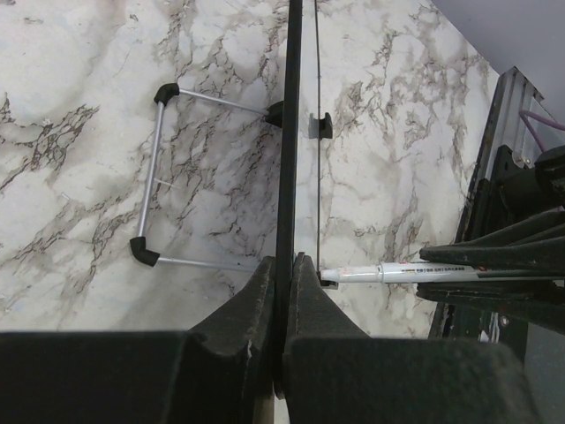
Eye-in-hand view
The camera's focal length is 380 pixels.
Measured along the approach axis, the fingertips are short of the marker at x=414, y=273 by 1.4 cm.
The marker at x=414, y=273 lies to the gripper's right.
